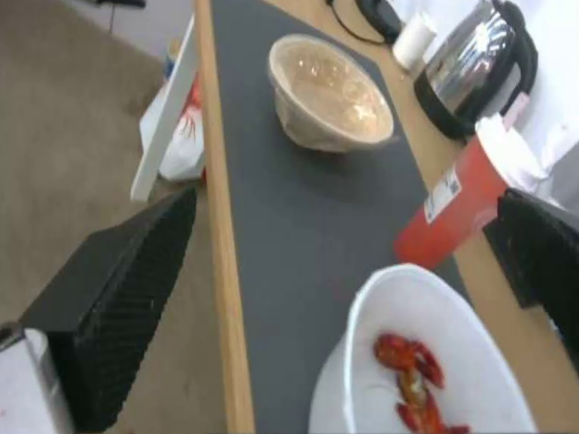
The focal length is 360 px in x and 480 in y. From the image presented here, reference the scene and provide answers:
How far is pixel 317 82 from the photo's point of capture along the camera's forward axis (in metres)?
0.540

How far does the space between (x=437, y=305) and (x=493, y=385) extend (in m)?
0.086

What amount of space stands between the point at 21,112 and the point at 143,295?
1.421 meters

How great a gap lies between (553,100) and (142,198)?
3.957 ft

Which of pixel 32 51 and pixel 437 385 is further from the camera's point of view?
pixel 32 51

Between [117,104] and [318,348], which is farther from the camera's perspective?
[117,104]

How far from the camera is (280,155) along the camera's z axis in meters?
0.485

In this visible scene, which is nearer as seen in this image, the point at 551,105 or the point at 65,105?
the point at 551,105

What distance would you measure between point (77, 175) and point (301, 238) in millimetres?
1057

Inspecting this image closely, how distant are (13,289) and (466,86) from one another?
118.7cm

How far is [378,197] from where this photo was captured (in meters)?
0.560

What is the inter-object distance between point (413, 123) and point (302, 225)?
0.438 m

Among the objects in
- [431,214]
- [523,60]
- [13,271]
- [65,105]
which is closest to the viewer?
[431,214]

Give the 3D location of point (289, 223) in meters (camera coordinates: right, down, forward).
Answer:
(0.001, 0.006, 0.438)

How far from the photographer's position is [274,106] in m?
0.527

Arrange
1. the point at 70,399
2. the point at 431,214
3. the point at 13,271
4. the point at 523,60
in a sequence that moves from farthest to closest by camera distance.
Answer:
the point at 13,271 > the point at 523,60 > the point at 431,214 > the point at 70,399

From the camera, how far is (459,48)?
0.758 m

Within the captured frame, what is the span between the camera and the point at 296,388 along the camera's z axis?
345mm

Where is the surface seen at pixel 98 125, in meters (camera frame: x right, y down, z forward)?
(-0.684, -0.248, 1.338)

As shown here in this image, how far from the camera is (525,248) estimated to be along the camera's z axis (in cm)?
10.1

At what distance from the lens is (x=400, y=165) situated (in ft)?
2.105

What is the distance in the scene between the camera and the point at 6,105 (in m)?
1.203

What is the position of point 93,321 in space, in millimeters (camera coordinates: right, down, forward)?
(-38, 15, 74)
